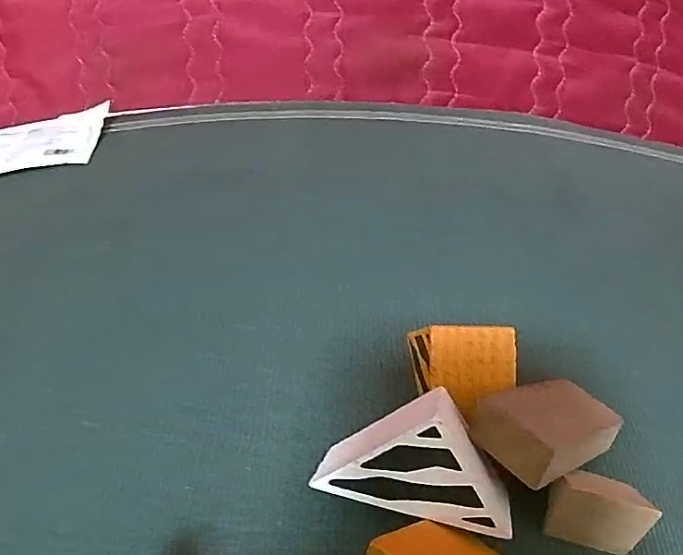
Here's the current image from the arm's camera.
If you stretched a string from pixel x=408, y=394 straight to pixel x=267, y=363, how long would it be? (Unit: metres)
=> about 0.054 meters
Quick check: how far is pixel x=60, y=293 from pixel x=571, y=138? (Unit: metres)
=> about 0.408 meters
From the camera, how far is pixel x=267, y=363? (Unit: metres)
=> about 0.210 meters
